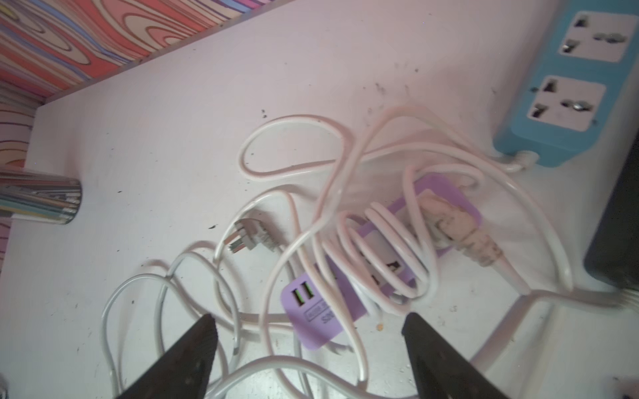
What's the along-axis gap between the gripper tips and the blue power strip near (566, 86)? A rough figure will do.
12 centimeters in the pointing direction.
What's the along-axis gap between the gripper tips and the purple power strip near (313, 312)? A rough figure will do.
6 centimeters in the pointing direction.
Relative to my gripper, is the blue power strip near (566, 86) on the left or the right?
For the blue power strip near (566, 86), it's right.
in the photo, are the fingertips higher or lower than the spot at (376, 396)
The fingertips are higher in the photo.
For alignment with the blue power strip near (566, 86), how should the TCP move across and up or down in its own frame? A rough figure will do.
Go 19 centimeters right and 8 centimeters up.
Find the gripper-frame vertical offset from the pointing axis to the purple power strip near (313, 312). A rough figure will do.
The gripper should go 6 centimeters down.
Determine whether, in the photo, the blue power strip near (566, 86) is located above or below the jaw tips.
The blue power strip near (566, 86) appears above the jaw tips in the photo.
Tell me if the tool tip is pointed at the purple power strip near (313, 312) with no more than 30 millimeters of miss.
No.
